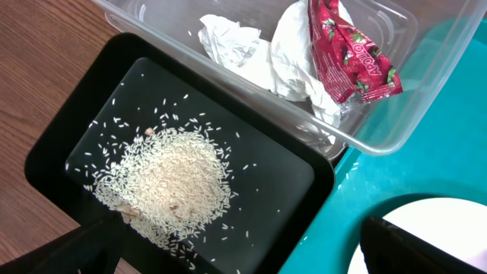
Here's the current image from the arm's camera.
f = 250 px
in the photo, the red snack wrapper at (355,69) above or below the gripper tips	Above
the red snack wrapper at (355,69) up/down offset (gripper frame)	Up by 3.2 centimetres
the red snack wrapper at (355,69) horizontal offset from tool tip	Right by 9.5 centimetres
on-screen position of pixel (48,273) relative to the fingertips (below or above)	Below
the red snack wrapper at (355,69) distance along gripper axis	14.3 centimetres
